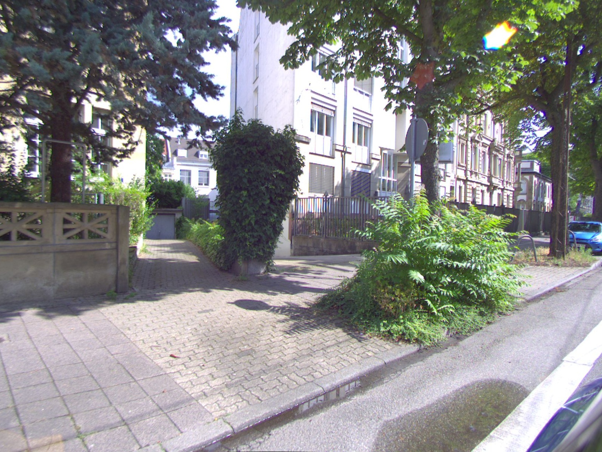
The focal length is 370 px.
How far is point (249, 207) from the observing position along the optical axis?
752cm

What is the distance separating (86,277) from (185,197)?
24.6 meters

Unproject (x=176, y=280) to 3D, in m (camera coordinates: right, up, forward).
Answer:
(-2.42, -1.02, 7.10)

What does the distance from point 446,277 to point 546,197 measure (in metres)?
68.9

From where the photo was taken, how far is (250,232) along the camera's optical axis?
7699mm

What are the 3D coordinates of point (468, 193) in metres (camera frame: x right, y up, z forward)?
(15.38, 2.88, 35.67)

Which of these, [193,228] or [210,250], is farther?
[193,228]

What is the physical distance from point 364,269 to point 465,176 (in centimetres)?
3229

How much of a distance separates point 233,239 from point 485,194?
126 ft

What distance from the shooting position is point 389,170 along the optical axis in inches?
1106

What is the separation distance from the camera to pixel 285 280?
25.2 ft

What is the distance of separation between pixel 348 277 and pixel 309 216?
10961mm

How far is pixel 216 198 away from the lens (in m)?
8.18

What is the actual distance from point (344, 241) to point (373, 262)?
33.1ft

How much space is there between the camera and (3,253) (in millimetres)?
4777

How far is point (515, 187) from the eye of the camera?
4728cm

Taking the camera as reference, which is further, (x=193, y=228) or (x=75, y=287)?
(x=193, y=228)

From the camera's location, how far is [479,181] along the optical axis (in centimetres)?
3784

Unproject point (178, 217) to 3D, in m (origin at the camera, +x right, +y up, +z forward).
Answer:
(-9.73, 0.62, 28.88)

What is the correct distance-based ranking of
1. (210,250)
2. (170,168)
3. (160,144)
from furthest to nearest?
(170,168)
(160,144)
(210,250)

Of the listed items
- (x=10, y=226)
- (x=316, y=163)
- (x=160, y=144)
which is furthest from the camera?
(x=160, y=144)

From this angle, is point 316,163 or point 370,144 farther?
point 370,144

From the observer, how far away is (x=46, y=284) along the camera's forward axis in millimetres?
5185
